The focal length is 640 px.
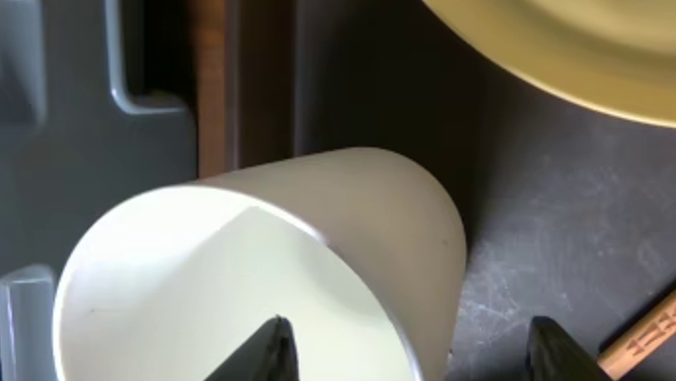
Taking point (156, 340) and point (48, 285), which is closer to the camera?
point (156, 340)

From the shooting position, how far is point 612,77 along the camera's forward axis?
149 mm

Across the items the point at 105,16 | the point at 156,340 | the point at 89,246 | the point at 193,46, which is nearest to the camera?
the point at 89,246

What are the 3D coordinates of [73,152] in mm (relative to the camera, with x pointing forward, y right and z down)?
(170, -67, -10)

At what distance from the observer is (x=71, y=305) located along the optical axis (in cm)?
13.2

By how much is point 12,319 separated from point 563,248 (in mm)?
145

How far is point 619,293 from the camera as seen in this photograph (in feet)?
0.556

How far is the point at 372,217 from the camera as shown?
0.412ft

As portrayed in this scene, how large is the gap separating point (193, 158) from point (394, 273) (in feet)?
0.376

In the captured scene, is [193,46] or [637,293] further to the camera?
[193,46]

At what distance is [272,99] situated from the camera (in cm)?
19.6

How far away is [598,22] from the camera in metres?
0.152

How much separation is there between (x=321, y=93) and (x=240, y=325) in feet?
0.226

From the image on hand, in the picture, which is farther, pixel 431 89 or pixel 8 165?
pixel 431 89

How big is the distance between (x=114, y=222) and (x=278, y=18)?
3.55 inches

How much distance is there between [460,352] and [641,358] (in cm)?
5.1

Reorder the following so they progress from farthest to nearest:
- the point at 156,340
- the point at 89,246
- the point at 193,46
1. the point at 193,46
2. the point at 156,340
3. the point at 89,246

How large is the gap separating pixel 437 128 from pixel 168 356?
90 millimetres

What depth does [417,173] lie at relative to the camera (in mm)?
174

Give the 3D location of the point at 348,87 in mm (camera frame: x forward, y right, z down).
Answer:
(185, 4, -30)

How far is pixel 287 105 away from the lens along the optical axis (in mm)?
194

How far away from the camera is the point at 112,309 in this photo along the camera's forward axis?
141mm

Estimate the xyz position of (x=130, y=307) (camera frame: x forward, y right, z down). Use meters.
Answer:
(0.145, -0.044, 0.025)
